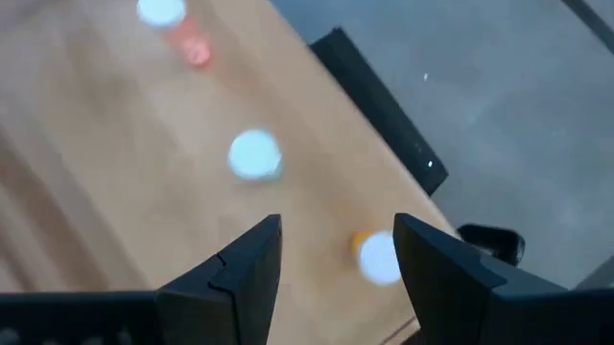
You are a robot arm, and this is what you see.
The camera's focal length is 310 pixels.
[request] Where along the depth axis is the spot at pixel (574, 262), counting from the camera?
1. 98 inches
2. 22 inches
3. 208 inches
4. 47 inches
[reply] 4
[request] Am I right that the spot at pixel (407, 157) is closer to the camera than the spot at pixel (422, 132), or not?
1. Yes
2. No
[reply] 1
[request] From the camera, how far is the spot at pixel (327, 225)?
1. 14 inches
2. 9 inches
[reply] 2
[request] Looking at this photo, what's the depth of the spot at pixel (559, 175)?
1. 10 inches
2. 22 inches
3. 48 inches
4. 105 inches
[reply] 3
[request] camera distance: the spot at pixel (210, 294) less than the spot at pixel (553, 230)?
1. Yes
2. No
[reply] 1
